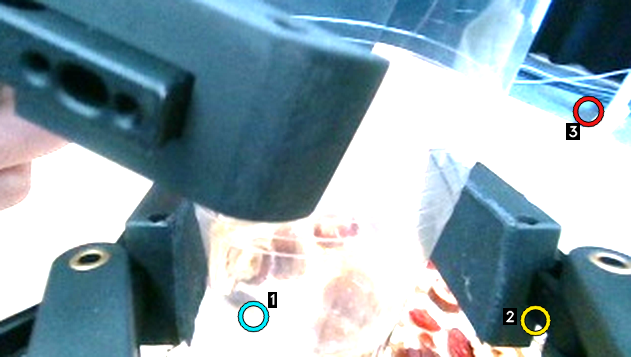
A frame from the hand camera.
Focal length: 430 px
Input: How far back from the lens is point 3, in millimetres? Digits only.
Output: 1721
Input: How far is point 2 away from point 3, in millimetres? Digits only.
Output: 1944
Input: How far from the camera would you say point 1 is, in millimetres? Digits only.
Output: 82
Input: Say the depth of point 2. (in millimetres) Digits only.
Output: 78
